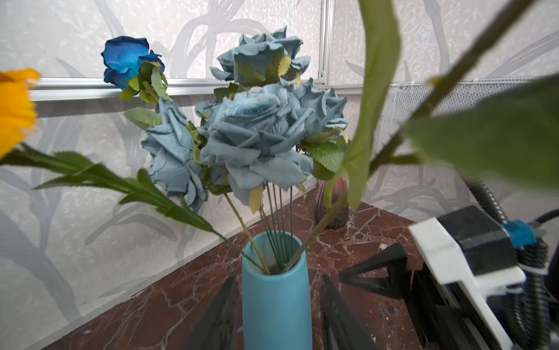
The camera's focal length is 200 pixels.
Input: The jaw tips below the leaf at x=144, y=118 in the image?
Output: yes
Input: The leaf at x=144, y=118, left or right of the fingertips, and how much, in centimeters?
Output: 17.0 cm to the left
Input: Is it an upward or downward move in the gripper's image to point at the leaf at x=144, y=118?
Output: up
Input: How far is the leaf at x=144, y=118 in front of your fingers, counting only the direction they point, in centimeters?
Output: 19.6 cm
